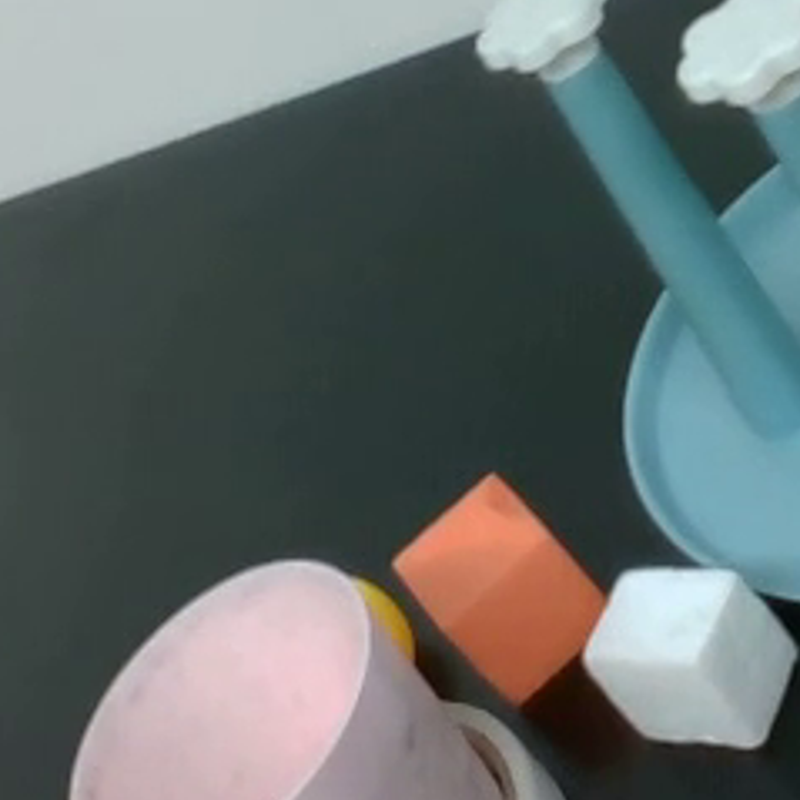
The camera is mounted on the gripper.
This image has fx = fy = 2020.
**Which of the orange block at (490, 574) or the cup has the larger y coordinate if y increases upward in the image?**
The orange block

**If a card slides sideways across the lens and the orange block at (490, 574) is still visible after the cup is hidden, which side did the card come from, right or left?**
Left

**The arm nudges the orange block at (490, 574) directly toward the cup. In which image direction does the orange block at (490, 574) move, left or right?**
Left

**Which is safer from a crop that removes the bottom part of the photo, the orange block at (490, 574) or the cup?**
The orange block

